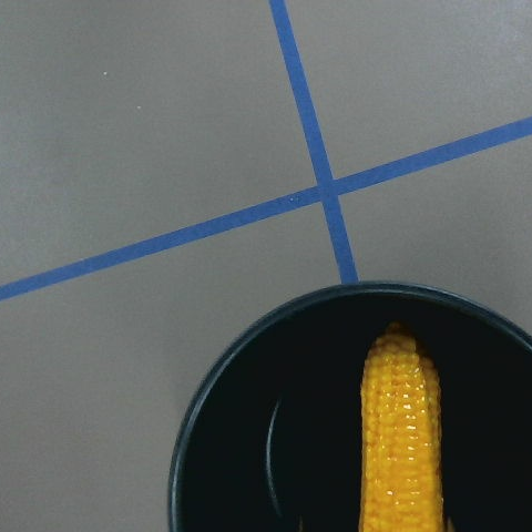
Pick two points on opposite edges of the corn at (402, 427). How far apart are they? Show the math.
Real size ≈ 3.3 cm
Edge pixels: (362, 427), (440, 427)
Size in the image = 440 − 362 = 78 px
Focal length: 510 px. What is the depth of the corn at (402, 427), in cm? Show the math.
Distance from the camera = focal length × real size ÷ size in the image = 510 × 3.3 ÷ 78 = 21.6 cm
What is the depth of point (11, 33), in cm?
38.5
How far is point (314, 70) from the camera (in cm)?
31.8
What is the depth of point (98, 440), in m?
0.320
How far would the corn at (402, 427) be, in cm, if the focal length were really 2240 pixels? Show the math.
Distance from the camera = focal length × real size ÷ size in the image = 2240 × 3.3 ÷ 78 = 94.8 cm
